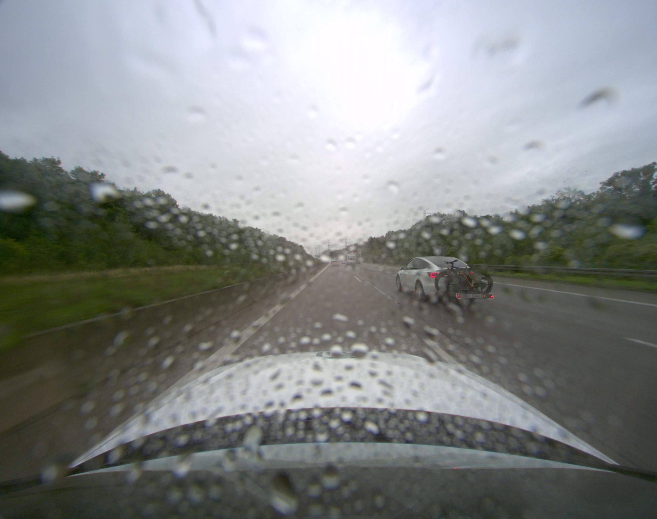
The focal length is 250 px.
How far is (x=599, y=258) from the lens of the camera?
1552 cm

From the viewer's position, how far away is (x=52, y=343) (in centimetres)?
273

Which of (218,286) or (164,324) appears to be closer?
(164,324)

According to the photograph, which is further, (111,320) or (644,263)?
(644,263)

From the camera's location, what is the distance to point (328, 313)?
7.07m

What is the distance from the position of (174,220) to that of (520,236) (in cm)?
7648

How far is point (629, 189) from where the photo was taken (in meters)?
53.4

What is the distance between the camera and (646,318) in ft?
18.9

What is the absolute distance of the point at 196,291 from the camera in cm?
601

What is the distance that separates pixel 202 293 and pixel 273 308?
241 cm

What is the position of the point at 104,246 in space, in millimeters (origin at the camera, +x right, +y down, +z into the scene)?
(-33068, -1670, 35477)

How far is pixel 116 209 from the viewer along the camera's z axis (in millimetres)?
45436

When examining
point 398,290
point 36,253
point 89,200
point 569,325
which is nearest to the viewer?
point 569,325

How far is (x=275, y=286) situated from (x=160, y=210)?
220ft

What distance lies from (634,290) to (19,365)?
56.5ft

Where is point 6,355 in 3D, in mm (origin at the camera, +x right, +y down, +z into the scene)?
(-3132, 927, 2360)

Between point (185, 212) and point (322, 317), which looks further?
point (185, 212)

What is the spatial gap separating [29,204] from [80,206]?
11.0 meters

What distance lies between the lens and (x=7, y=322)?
2.33 metres

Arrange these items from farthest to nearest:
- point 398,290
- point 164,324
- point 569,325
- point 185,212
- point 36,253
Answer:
1. point 185,212
2. point 36,253
3. point 398,290
4. point 569,325
5. point 164,324

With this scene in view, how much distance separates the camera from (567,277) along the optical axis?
14211mm

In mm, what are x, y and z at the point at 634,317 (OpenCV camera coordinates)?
(7209, 1400, 5889)

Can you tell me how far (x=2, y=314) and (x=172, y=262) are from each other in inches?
2026
